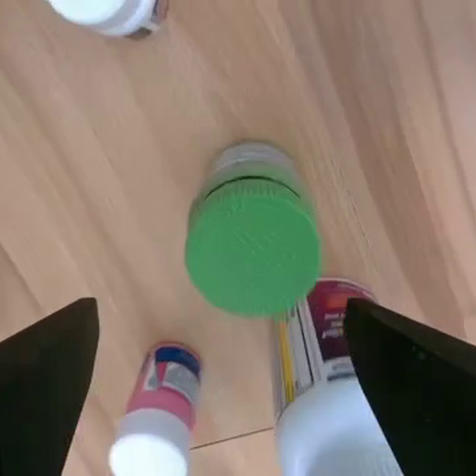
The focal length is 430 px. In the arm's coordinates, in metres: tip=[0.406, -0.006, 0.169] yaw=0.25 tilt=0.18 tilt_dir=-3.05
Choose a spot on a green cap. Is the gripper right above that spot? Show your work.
Green cap: pixel (251, 239)
Where the gripper would land: (237, 267)
Gap right in the picture: about 0.004 m
Gap up in the picture: about 0.009 m
Picture right, in the arm's axes = (cos(yaw), sin(yaw)) = (cos(0.25), sin(0.25)) = (0.969, 0.247)
Picture up, in the arm's axes = (-sin(yaw), cos(yaw)) = (-0.247, 0.969)
Move = gap right * picture right + gap up * picture up = 0.004 * (0.969, 0.247) + 0.009 * (-0.247, 0.969) = (0.002, 0.010) m
Target = tip + move = (0.406, -0.006) + (0.002, 0.010) = (0.408, 0.004) m
Distance to move = sqrt(0.002^2 + 0.010^2) = 0.010 m
Lined up (within 0.02 m)? 0.010 < 0.02, so yes
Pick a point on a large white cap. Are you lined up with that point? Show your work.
Large white cap: pixel (150, 451)
Where the gripper would land: (237, 267)
Gap right in the picture: about -0.038 m
Gap up in the picture: about -0.105 m
Picture right, in the arm's axes = (cos(yaw), sin(yaw)) = (cos(0.25), sin(0.25)) = (0.969, 0.247)
Picture up, in the arm's axes = (-sin(yaw), cos(yaw)) = (-0.247, 0.969)
Move = gap right * picture right + gap up * picture up = -0.038 * (0.969, 0.247) + (-0.105) * (-0.247, 0.969) = (-0.011, -0.111) m
Target = tip + move = (0.406, -0.006) + (-0.011, -0.111) = (0.395, -0.117) m
Distance to move = sqrt((-0.011)^2 + (-0.111)^2) = 0.112 m
Lined up (within 0.02 m)? 0.112 >= 0.02, so no
